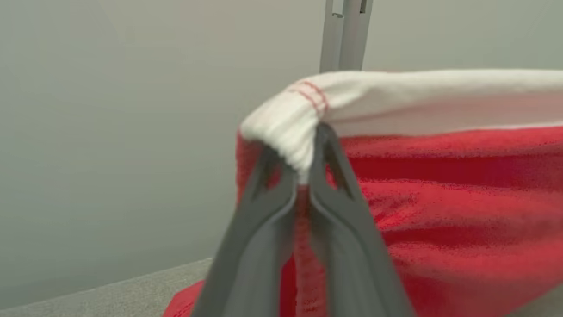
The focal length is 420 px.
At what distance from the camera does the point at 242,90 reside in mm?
420

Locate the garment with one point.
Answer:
(513, 195)

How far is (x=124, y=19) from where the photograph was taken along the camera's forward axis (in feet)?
1.121

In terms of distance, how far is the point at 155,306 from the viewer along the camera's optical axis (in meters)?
0.254

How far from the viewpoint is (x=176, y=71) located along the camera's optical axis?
0.383 meters

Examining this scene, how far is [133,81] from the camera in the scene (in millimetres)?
374

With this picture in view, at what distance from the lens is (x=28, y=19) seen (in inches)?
12.68

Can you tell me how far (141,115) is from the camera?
0.398m

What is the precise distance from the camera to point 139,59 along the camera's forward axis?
364 millimetres

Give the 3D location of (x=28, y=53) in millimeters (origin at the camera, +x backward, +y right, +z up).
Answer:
(-335, -205, 85)
